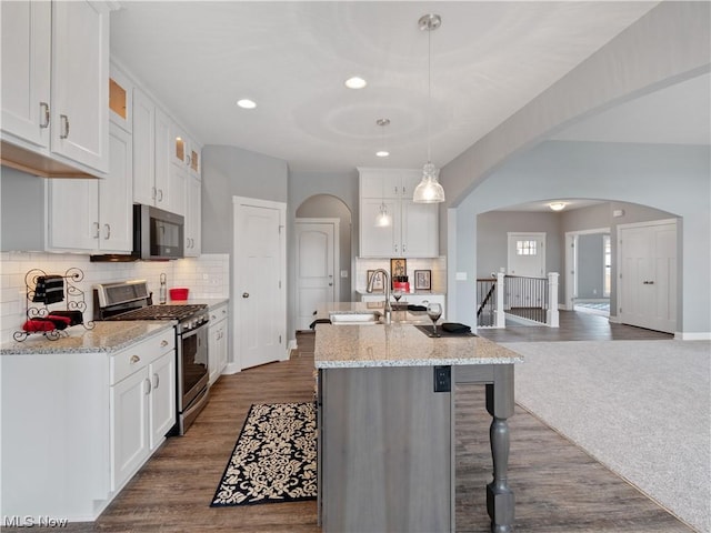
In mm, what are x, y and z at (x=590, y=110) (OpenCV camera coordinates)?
(1654, -1099, 2648)

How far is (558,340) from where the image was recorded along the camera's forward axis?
6.32m

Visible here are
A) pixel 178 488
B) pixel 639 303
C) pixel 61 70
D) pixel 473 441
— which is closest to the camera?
pixel 61 70

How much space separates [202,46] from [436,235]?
13.5 feet

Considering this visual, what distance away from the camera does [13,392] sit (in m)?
1.88

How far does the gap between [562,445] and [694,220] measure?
582 cm

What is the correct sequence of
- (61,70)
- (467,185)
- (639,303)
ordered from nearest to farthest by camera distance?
(61,70), (467,185), (639,303)

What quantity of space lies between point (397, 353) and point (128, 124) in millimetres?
2605

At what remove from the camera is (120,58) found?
8.55 feet

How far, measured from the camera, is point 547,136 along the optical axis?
127 inches

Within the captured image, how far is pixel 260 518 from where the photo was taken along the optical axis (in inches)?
78.5

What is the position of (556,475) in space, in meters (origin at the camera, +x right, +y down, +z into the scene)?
(1.26, 1.32, 2.37)

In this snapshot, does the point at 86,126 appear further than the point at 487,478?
No

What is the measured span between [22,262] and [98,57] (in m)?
1.26

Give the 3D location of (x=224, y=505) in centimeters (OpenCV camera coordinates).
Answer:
(-72, 133, 208)

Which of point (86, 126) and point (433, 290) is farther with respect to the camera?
point (433, 290)

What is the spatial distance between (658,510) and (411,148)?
3.95 meters

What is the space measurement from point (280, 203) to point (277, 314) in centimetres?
152

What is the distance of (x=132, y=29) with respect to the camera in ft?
7.43

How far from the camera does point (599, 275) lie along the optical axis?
1221 centimetres

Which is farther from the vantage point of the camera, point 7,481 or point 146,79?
point 146,79

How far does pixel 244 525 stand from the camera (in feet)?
6.35

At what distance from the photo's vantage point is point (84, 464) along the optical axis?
193cm
